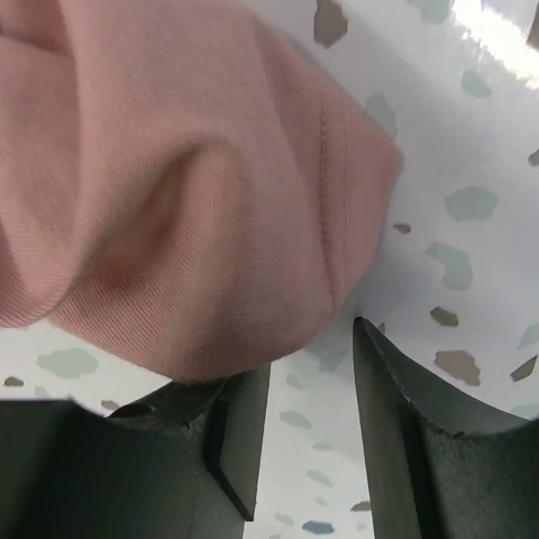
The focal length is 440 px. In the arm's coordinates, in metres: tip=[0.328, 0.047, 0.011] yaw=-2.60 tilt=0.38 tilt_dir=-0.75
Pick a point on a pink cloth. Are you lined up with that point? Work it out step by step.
Pink cloth: pixel (166, 190)
Where the gripper would land: (311, 322)
Gap right in the image ≈ -0.022 m
Gap up in the image ≈ 0.062 m
Image right, in the arm's axes = (cos(yaw), sin(yaw)) = (cos(-2.60), sin(-2.60)) = (-0.857, -0.516)
Image up, in the arm's axes = (-sin(yaw), cos(yaw)) = (0.516, -0.857)
Move = gap right × image right + gap up × image up = -0.022 × (-0.857, -0.516) + 0.062 × (0.516, -0.857) = (0.051, -0.042) m
Target = tip + move = (0.328, 0.047) + (0.051, -0.042) = (0.379, 0.005) m
Distance to move = √(0.051² + (-0.042)²) = 0.066 m
Lined up (within 0.02 m)? 0.066 ≥ 0.02, so no
